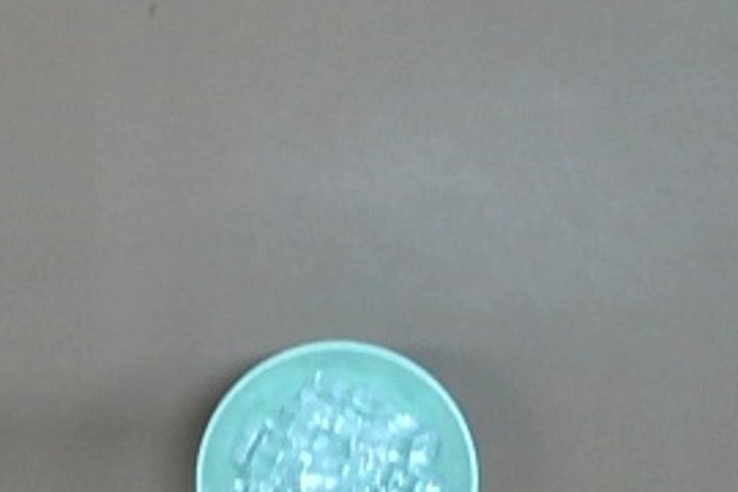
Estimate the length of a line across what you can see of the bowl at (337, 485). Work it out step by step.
Actual size: about 13.8 cm
Opposite edges: (195, 482), (479, 482)
Size in the image = 479 - 195 = 284 px
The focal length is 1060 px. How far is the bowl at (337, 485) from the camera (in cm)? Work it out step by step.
Distance = focal length * actual size / size in the image = 1060 * 13.8 / 284 = 51.5 cm
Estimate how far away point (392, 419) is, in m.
0.54
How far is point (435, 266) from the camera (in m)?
0.55
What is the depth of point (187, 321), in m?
0.55
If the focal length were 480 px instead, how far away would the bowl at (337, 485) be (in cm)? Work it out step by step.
Distance = focal length * actual size / size in the image = 480 * 13.8 / 284 = 23.3 cm
